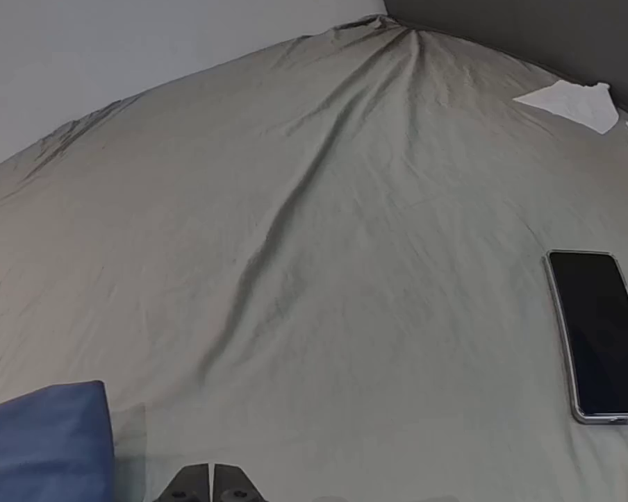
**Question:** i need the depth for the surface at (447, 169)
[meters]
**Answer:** Approx. 0.460 meters

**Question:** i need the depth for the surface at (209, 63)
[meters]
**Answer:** Approx. 1.292 meters

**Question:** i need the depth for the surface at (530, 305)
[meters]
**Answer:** Approx. 0.296 meters

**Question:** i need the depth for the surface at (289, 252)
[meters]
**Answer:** Approx. 0.400 meters

